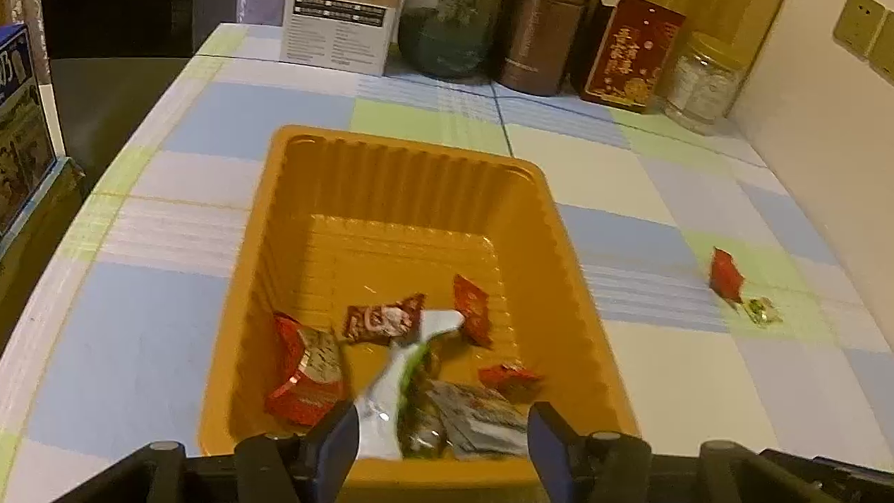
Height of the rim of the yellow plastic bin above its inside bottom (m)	0.064
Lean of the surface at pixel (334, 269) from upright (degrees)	87
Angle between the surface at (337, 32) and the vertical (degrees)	0
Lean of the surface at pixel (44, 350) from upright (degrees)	90
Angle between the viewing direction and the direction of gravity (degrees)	49
